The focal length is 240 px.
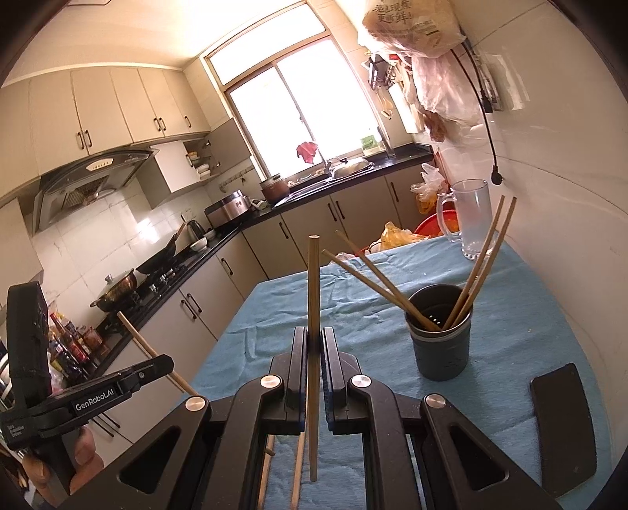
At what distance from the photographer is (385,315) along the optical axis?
407 mm

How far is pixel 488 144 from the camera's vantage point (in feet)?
1.554

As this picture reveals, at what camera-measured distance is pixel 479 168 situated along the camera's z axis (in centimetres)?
61.6

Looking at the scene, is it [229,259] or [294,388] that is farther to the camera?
[229,259]

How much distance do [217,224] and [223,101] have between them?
1.237 meters

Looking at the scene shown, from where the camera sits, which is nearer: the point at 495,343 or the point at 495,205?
the point at 495,343

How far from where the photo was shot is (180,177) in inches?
61.91

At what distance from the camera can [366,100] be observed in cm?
156.1

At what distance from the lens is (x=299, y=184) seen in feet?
6.559

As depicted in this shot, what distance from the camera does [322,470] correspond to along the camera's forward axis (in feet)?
0.697

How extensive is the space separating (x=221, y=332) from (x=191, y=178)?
1258 mm

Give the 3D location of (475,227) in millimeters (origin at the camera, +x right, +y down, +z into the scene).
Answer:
(324, -85, 383)

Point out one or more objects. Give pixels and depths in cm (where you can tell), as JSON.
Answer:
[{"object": "glass mug", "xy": [471, 220]}, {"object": "black phone", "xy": [565, 420]}, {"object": "dark holder cup", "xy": [440, 345], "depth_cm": 21.8}]

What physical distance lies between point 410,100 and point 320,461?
3.568ft

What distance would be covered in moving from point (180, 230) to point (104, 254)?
1.923ft

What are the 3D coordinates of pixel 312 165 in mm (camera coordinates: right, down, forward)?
(26, -932, 1982)

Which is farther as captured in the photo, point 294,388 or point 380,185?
point 380,185

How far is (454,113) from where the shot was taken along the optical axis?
45.4cm
